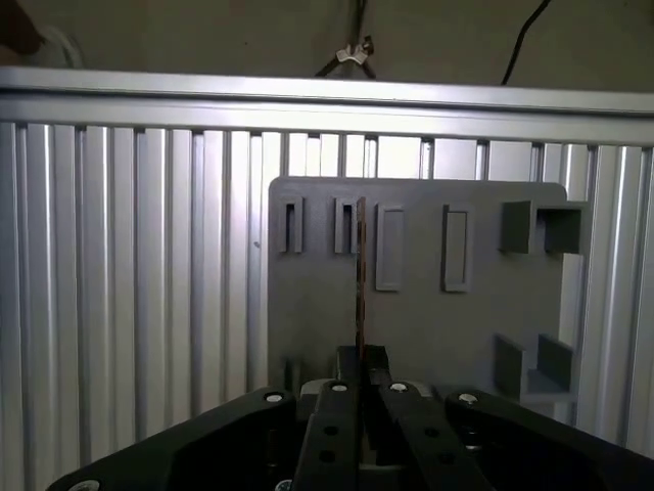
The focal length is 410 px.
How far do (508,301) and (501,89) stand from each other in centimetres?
14.8

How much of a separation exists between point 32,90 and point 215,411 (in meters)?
0.279

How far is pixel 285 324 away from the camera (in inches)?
10.97

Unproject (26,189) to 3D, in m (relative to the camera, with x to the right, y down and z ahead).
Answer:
(-0.208, -0.041, 0.275)

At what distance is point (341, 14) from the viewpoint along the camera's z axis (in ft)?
3.283

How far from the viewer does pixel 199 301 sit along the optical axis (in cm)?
28.6

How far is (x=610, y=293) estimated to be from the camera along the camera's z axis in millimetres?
292

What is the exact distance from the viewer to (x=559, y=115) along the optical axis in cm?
28.3

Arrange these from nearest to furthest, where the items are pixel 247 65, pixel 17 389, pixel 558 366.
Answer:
pixel 558 366 → pixel 17 389 → pixel 247 65

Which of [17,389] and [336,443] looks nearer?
[336,443]

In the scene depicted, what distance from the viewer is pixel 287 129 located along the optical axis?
0.908ft

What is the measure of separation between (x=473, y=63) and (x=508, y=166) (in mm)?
889

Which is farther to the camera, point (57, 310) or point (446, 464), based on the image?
point (57, 310)

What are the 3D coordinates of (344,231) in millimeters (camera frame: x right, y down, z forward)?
(11, -12, 262)

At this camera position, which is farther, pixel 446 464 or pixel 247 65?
pixel 247 65

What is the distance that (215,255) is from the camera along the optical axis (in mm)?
282

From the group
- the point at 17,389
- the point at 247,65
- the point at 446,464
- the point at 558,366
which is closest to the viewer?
the point at 446,464

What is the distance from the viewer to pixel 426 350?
28.3 cm

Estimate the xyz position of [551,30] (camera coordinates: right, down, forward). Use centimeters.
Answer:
(58.0, -56.9, 103.5)

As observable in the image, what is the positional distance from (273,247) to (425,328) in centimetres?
12.0

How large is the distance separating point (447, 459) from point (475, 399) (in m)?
0.039

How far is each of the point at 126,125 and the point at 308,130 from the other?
125mm

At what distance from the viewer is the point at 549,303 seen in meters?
0.285
